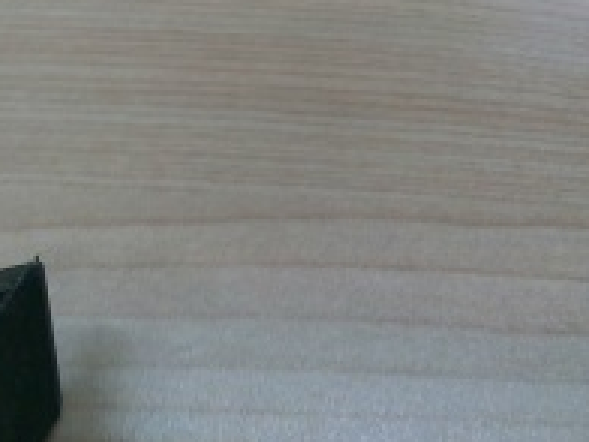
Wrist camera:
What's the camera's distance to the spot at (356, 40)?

5.1 inches

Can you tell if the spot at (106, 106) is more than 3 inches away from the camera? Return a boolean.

True

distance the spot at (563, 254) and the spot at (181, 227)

2.5 inches

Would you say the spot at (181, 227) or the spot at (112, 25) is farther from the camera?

The spot at (112, 25)

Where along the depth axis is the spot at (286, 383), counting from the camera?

3.8 inches

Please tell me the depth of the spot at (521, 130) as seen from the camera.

4.7 inches

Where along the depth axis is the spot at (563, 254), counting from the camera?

4.2 inches

